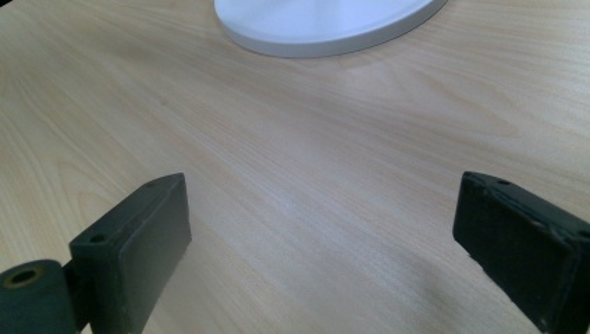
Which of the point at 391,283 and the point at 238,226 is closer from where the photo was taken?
the point at 391,283

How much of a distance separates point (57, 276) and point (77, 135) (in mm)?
209

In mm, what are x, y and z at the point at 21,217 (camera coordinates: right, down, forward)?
(-171, 32, 188)

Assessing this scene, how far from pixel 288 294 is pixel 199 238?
5.5cm

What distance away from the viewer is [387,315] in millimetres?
119

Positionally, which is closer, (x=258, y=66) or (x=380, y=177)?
(x=380, y=177)

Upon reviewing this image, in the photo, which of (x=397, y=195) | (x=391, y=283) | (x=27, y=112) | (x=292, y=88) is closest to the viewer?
(x=391, y=283)

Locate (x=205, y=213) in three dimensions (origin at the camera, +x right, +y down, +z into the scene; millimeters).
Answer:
(-48, 25, 162)

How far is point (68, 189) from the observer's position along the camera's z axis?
0.193m

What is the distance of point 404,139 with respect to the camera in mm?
162

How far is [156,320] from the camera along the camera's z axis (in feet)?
0.446

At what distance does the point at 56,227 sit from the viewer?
17.8 cm

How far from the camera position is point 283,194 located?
0.159 metres

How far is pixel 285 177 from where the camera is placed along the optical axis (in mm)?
165

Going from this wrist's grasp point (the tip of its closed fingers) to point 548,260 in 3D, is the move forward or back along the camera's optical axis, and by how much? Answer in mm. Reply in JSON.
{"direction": "back", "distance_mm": 52}

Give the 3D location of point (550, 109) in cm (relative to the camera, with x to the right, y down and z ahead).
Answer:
(13.1, -2.9, 15.4)

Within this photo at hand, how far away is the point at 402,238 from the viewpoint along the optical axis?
5.28 inches

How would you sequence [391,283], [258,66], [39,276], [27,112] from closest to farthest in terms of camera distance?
[39,276] < [391,283] < [258,66] < [27,112]

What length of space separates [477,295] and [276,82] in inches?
6.52

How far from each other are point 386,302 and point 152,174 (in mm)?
148

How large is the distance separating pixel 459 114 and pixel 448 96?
14mm

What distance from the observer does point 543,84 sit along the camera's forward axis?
0.535 feet

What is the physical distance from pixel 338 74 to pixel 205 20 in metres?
0.155

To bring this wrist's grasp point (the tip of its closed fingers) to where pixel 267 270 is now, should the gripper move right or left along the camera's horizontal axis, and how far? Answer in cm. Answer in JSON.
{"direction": "left", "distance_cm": 2.1}

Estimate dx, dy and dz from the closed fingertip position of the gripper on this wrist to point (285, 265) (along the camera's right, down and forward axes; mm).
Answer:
(-13, 38, 26)

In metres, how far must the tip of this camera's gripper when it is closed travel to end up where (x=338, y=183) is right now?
0.046

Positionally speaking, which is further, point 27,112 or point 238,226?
point 27,112
